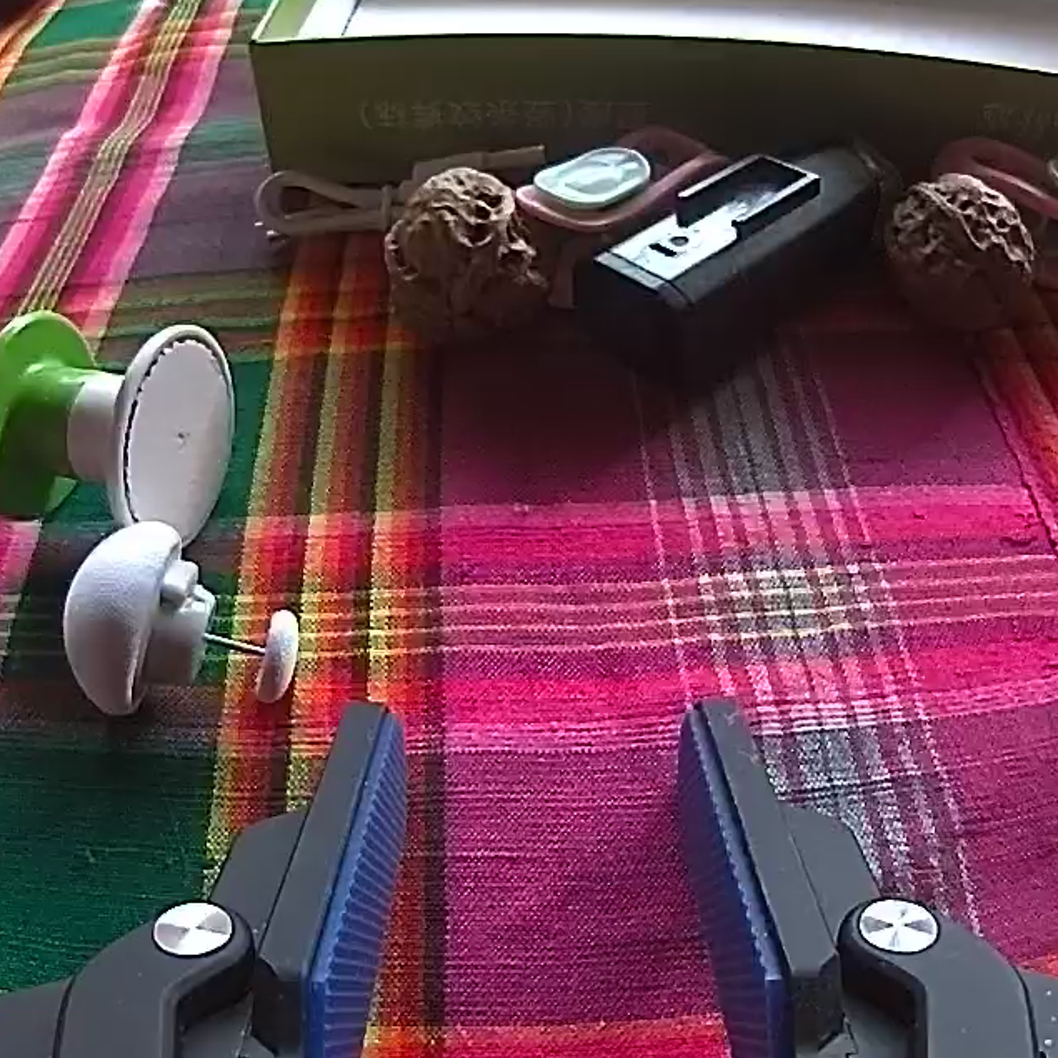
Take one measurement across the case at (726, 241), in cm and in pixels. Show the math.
True span: about 2.7 cm
Edges: (683, 196), (790, 308)
Span in pixels = sqrt((790 - 683)^2 + (308 - 196)^2) = 155 px
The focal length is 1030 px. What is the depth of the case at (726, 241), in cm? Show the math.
Distance = focal length * true span / span in pixels = 1030 * 2.7 / 155 = 17.9 cm
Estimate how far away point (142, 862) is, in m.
0.119
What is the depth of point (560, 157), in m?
0.208
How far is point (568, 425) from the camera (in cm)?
16.8
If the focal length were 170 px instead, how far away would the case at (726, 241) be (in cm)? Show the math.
Distance = focal length * true span / span in pixels = 170 * 2.7 / 155 = 3.0 cm
